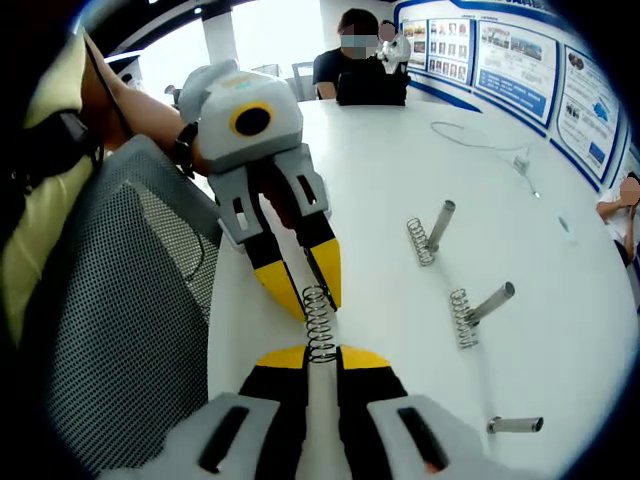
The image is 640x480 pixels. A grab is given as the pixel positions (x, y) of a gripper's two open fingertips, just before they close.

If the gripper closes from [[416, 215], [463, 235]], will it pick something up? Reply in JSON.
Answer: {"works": true}

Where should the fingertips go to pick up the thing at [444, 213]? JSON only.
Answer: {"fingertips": [[421, 214], [458, 243]]}

